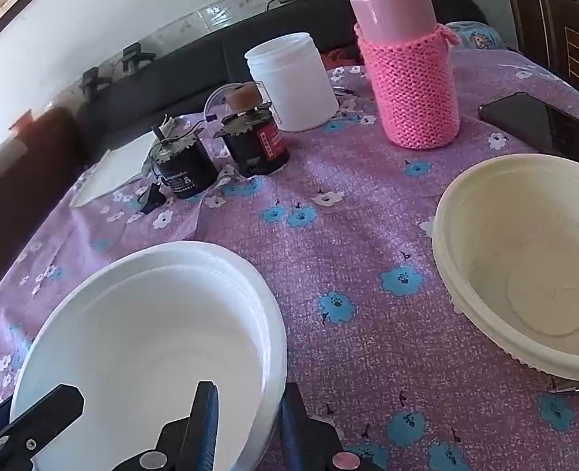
- pixel (389,263) depth estimate: 221 mm.
- pixel (389,263) / pixel (492,287) distance: 68 mm.
- camera proximity pixel (382,412) vs pixel (0,53): Pixel (382,412).
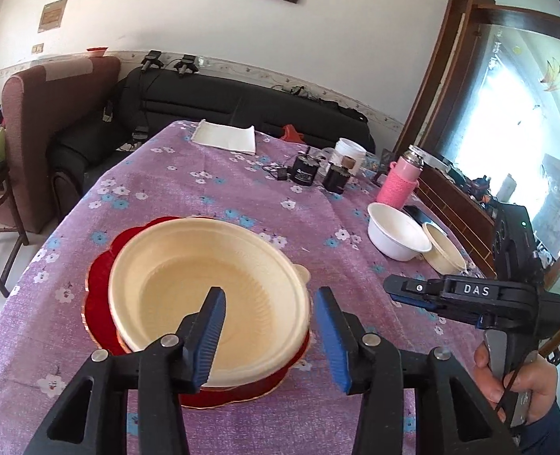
- pixel (112,49) depth estimate: 1147 mm.
- pixel (311,242) / pixel (471,250) distance: 1087 mm.
- camera proximity pixel (311,242) vs pixel (326,77): Pixel (311,242).
